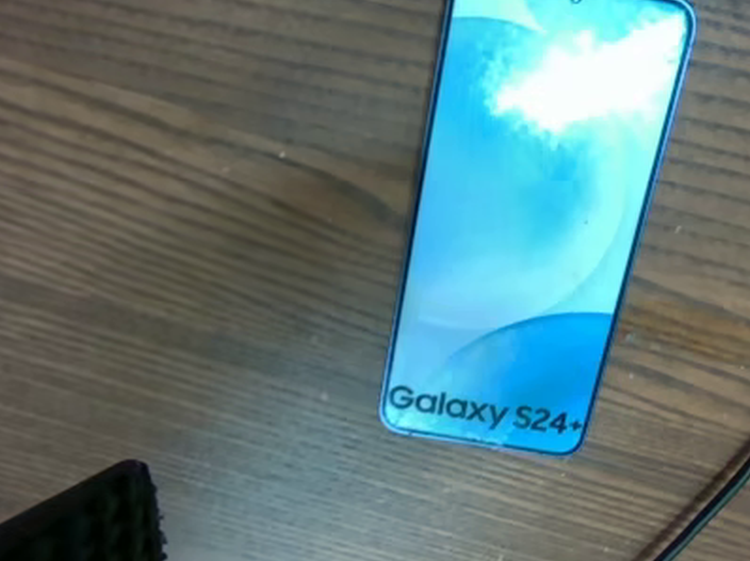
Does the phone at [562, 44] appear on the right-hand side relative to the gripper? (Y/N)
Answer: Y
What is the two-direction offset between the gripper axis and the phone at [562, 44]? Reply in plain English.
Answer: The alignment correction needed for the phone at [562, 44] in the end effector's frame is 3.3 cm to the right and 5.5 cm up.
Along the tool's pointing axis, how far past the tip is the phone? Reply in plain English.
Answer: The remaining forward travel before the fingers are even with the phone is 12.7 cm.
